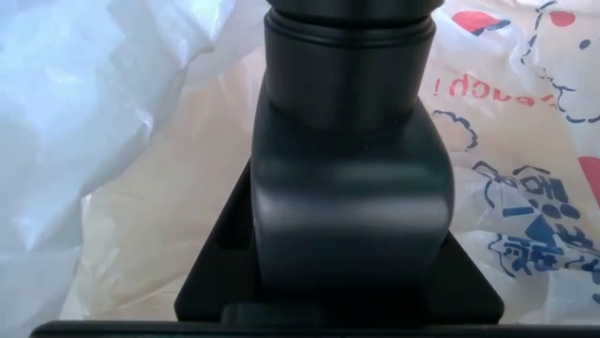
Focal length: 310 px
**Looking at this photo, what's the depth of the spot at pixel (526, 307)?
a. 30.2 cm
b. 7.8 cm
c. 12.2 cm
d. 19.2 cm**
c

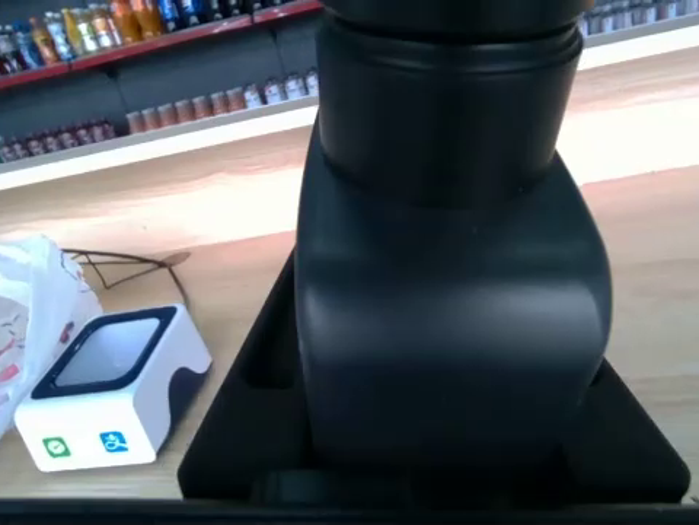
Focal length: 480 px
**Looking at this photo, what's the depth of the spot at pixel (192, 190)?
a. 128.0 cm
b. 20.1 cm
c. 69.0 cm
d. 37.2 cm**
c

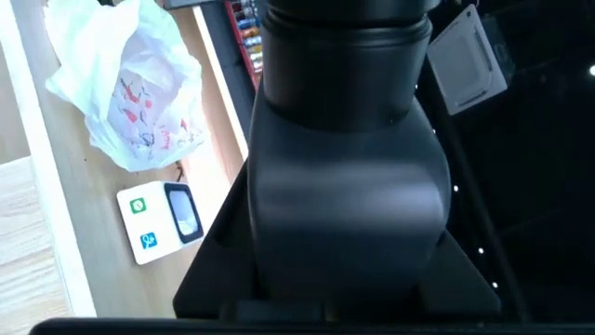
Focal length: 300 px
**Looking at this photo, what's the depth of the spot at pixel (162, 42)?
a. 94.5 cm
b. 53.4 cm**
b

